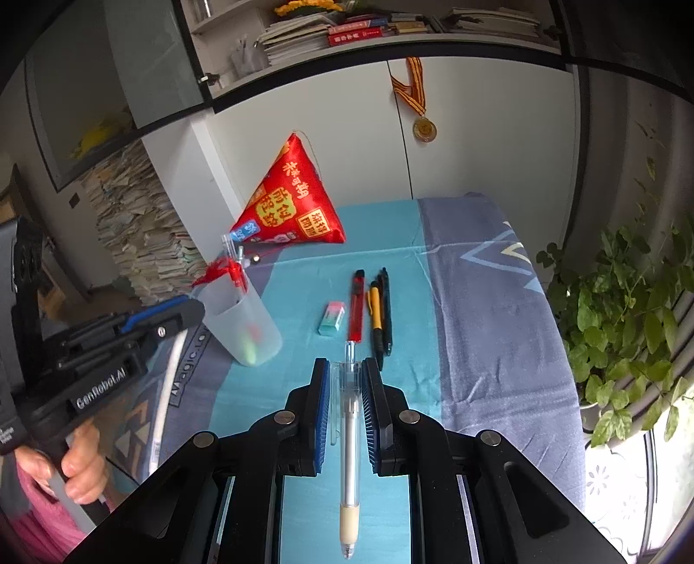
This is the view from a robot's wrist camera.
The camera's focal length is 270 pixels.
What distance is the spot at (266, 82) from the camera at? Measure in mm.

That's 519 mm.

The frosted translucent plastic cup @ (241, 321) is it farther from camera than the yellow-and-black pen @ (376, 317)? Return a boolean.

false

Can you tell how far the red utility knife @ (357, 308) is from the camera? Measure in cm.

About 33.0 cm from the camera.

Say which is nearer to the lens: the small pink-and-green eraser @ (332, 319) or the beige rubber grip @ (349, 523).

It looks like the beige rubber grip is nearer.

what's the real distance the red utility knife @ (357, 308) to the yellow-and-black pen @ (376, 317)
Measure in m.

0.032 m

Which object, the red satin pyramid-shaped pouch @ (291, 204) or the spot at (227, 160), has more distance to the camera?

The spot at (227, 160) sits farther back.

